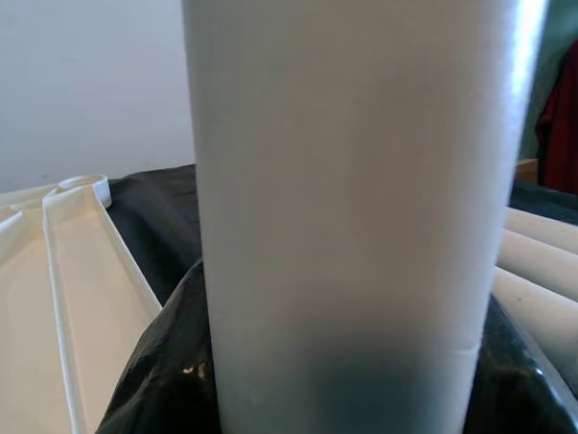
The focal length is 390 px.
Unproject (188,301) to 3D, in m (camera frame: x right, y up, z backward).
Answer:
(-0.018, -0.015, -0.068)

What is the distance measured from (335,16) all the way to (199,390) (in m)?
0.06

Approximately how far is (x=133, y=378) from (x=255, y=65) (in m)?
0.05

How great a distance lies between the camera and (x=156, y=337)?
0.06 metres

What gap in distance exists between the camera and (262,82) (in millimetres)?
50

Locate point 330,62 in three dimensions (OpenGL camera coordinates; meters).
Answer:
(0.005, 0.019, -0.047)

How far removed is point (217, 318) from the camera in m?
0.06

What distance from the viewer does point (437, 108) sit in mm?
48

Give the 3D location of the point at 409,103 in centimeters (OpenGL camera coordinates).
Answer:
(1.5, 1.4, -4.8)

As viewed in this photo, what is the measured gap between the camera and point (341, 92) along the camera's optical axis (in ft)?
0.16

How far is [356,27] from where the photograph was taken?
0.150 feet

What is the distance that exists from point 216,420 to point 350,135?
4.9cm

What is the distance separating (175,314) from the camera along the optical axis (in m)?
0.07

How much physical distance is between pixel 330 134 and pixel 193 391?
4.3 cm

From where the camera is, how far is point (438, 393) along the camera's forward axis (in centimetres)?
5.7

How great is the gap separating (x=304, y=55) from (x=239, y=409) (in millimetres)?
52

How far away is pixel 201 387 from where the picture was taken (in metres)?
0.06

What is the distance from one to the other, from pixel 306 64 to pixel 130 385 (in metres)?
0.05
